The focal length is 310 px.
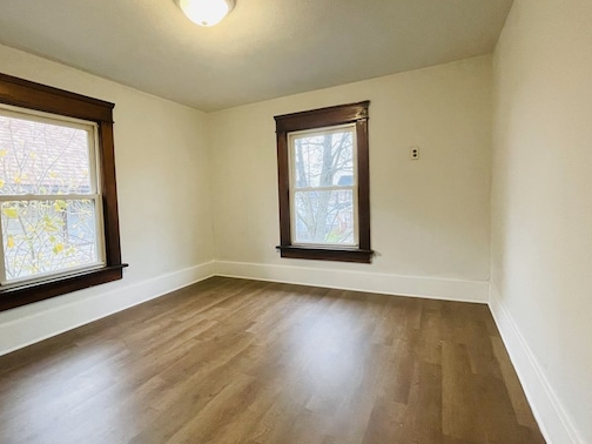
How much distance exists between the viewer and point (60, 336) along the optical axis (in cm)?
251

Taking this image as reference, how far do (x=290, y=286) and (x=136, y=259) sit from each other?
72.4 inches

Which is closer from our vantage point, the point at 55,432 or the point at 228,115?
the point at 55,432

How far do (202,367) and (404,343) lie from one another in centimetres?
146

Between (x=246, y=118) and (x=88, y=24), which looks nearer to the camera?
(x=88, y=24)

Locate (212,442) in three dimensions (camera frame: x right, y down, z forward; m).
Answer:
(-0.39, 1.01, 1.40)

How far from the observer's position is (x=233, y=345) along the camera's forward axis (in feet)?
7.60

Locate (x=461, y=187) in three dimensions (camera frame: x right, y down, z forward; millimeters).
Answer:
(1621, -349, 3151)

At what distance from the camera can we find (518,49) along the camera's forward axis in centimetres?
201

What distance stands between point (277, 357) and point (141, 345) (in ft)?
3.54

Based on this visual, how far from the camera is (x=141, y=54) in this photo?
247cm

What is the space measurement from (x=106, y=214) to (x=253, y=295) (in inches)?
70.4

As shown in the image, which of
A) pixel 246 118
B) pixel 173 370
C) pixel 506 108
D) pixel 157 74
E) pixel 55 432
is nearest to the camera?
pixel 55 432

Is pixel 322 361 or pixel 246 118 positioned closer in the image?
pixel 322 361

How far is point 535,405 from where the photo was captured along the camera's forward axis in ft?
5.36

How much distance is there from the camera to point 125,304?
3146mm

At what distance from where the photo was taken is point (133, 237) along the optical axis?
3.26 m

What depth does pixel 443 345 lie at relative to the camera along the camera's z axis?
2320 millimetres

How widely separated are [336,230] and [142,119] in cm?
260

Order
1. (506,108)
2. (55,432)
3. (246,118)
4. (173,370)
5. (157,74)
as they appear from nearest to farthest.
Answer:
1. (55,432)
2. (173,370)
3. (506,108)
4. (157,74)
5. (246,118)

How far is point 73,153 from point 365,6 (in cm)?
276

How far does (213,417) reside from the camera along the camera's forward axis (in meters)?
1.56

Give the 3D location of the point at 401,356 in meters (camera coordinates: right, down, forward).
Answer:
(0.71, 0.92, 2.17)
